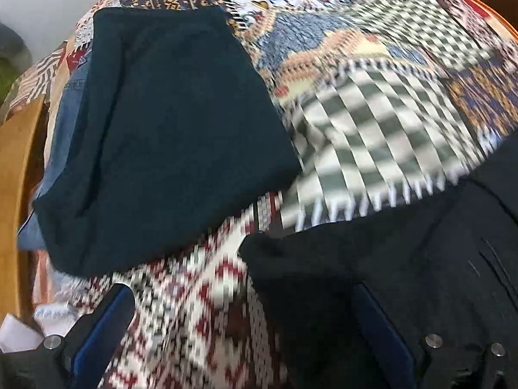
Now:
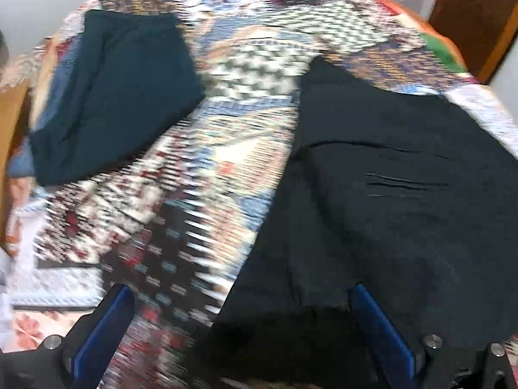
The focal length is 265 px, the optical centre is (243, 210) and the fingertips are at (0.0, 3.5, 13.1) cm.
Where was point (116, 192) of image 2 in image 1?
[162, 300]
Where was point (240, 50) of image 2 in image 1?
[347, 78]
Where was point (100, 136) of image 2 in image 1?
[130, 211]
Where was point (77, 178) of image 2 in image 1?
[105, 274]
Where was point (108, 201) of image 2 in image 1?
[151, 310]
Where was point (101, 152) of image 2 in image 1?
[135, 239]
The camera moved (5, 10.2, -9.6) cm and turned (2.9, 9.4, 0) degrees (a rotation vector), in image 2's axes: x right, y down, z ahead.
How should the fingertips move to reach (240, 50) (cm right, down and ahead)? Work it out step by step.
Same point in image 1: (347, 78)
Lens distortion: too large to triangulate
Depth ≈ 27.3 cm
Right of the camera ≈ -0.3 cm
Down from the camera ≈ -19.0 cm
Offset = (right, down, depth) - fingertips = (-0.3, -19.0, 27.3) - (0.0, 3.5, 13.1) = (-0.3, -22.5, 14.2) cm
Would the fingertips close on that exact spot? no
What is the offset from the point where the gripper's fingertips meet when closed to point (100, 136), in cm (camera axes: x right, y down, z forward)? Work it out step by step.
Same point in image 1: (130, 211)
Lens distortion: too large to triangulate
Depth ≈ 28.4 cm
Right of the camera ≈ -17.8 cm
Down from the camera ≈ -9.2 cm
Offset = (right, down, depth) - fingertips = (-17.8, -9.2, 28.4) - (0.0, 3.5, 13.1) = (-17.8, -12.7, 15.3) cm
Would the fingertips close on that exact spot? no
